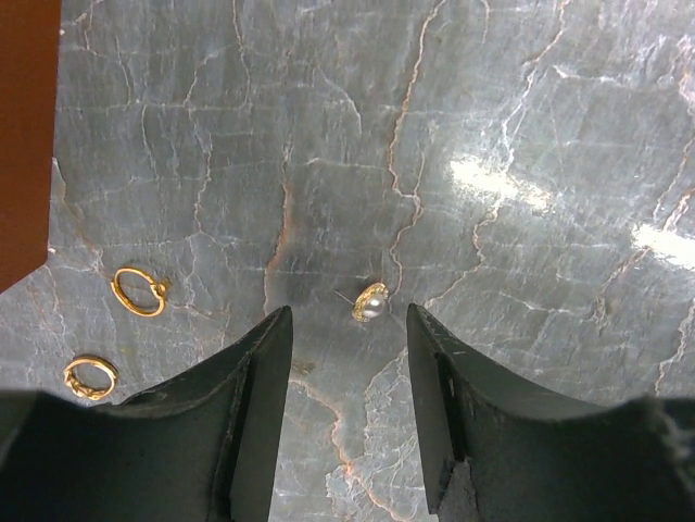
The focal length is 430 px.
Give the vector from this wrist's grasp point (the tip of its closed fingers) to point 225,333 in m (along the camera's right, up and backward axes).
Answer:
(-0.048, -0.009, -0.016)

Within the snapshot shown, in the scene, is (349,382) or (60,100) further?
(349,382)

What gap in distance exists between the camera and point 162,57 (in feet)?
0.391

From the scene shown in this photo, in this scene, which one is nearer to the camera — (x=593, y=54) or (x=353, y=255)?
(x=593, y=54)

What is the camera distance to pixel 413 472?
0.658 feet

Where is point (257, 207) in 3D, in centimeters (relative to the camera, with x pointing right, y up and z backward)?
(-3.2, 1.8, -14.0)

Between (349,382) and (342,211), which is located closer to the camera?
(342,211)

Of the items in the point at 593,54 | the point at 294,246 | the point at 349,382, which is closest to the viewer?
the point at 593,54

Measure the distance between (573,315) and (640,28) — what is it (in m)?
0.092

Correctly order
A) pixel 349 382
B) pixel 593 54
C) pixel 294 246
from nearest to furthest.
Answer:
pixel 593 54 < pixel 294 246 < pixel 349 382

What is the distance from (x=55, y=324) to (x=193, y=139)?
0.327 feet

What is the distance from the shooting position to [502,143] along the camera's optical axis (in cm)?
12.6

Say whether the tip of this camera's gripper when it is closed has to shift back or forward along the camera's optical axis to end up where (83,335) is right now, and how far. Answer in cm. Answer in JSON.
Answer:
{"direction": "forward", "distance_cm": 2.0}

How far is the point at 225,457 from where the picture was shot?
0.074 m

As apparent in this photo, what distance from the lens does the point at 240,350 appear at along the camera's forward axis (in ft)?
0.336

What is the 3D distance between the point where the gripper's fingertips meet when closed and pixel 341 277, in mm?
14

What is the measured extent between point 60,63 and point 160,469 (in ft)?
0.401

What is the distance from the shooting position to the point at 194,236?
0.478 ft

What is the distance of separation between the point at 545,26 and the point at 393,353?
117 millimetres

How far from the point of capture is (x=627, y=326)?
0.511 feet

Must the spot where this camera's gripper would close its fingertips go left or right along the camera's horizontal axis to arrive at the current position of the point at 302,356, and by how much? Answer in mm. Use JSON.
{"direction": "left", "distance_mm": 19}

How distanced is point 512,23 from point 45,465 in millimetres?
130

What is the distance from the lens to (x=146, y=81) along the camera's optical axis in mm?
122

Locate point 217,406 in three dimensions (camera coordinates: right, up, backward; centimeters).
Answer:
(-2.3, -2.4, -7.0)

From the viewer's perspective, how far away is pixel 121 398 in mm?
185

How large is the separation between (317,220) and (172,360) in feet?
0.290

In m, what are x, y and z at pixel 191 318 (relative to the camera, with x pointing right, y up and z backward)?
(-0.062, -0.021, -0.162)
